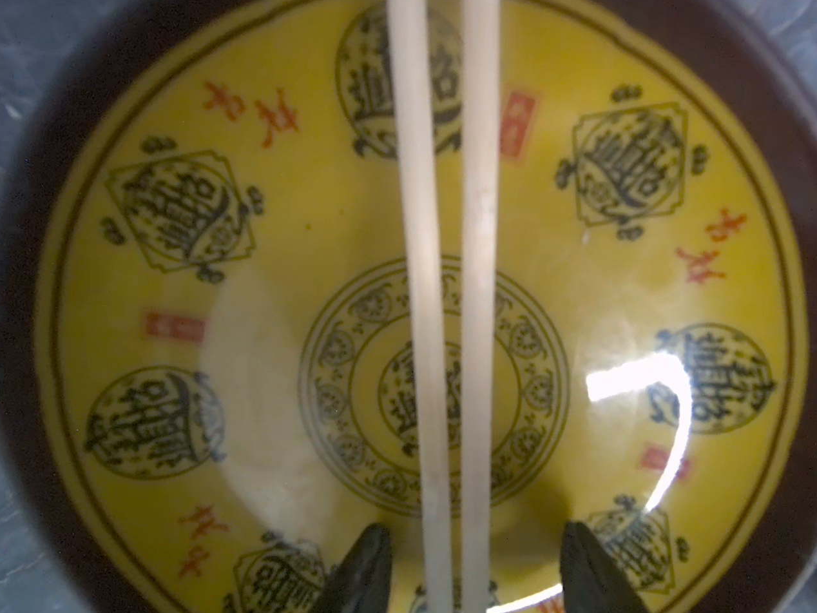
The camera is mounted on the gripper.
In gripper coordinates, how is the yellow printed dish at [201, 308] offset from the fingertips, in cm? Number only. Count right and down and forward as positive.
(-5.1, -5.0, 0.9)
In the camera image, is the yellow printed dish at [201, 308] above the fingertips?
yes
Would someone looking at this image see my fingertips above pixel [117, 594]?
yes
